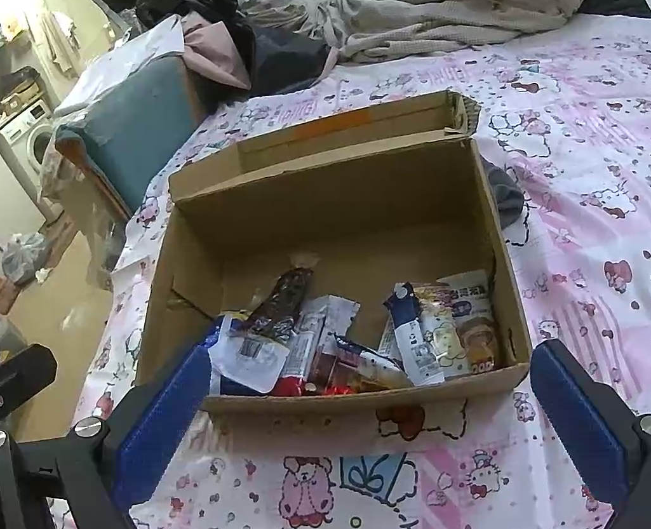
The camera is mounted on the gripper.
- depth reading for the point at (610,334) (cm): 24.5
- sensor-to-point at (241,343) distance (cm): 33.0
- real distance the point at (610,334) to the point at (245,102) (cm): 91.6
- the point at (279,317) depth value (cm): 34.1
